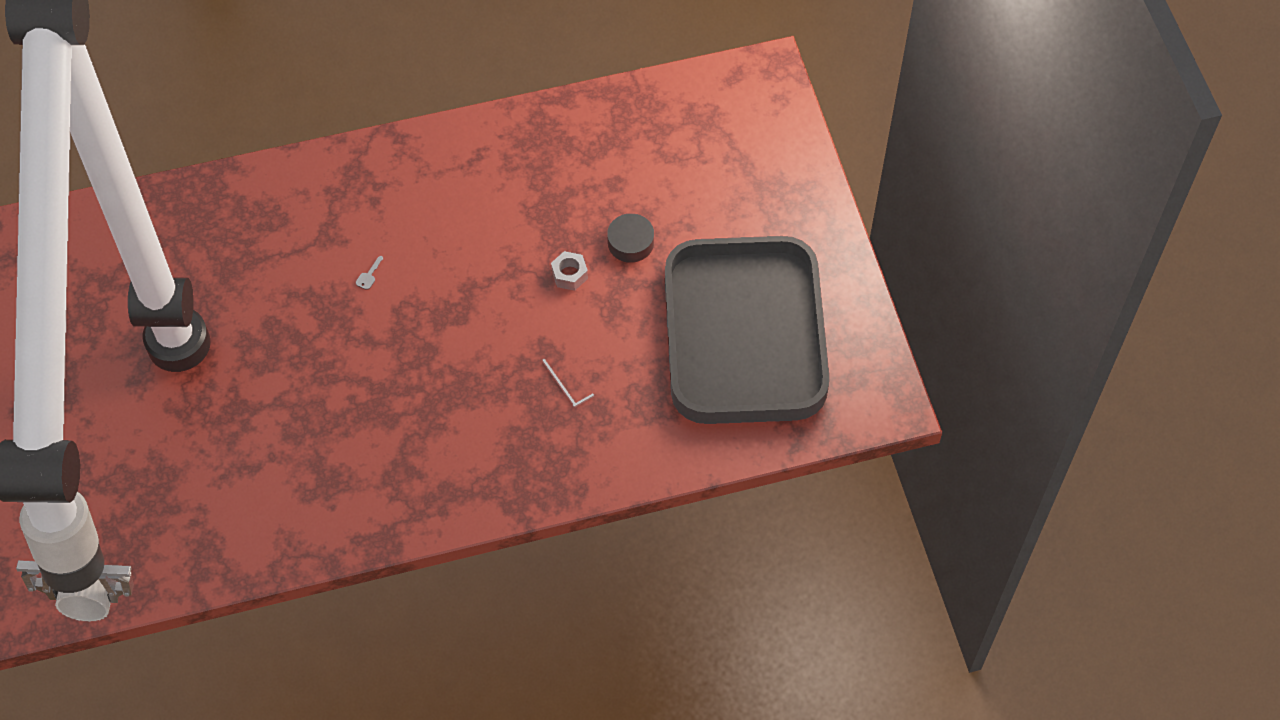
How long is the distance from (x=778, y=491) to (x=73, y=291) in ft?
4.208

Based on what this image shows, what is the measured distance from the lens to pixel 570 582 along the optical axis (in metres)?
3.148

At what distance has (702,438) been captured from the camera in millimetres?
2261

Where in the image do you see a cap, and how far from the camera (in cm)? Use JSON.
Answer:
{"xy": [85, 603], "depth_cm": 197.5}

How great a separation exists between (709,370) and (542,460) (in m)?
0.223

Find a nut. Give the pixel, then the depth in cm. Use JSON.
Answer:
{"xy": [569, 262], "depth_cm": 236.3}

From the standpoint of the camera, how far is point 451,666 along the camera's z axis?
3.082m

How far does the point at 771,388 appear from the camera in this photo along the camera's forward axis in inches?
90.10

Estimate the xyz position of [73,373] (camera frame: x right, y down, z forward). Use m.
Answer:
(-0.659, 0.016, 2.305)

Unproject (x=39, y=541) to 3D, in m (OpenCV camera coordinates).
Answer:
(-0.550, 0.166, 1.814)

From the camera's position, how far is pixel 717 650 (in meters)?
3.093

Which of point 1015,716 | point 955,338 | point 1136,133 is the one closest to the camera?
point 1136,133

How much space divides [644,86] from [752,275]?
0.308m

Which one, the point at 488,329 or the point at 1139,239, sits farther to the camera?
the point at 488,329

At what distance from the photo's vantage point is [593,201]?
2.416 m

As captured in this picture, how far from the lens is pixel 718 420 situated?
89.10 inches

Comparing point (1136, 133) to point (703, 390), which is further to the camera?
point (703, 390)

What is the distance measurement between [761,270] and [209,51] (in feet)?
5.444

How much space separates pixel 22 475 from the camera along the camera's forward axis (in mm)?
1746
